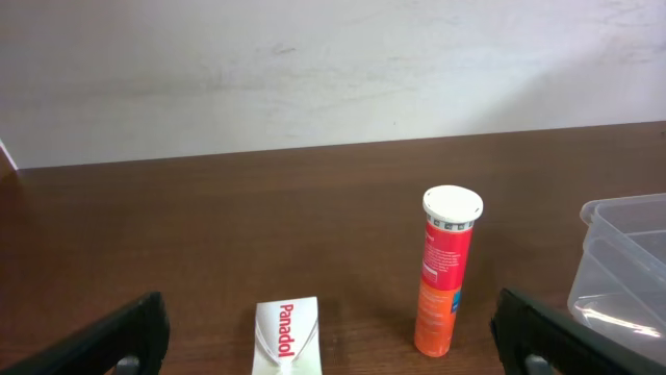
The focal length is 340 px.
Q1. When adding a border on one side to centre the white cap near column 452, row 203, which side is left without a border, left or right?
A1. left

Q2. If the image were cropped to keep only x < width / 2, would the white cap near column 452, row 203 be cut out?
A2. yes

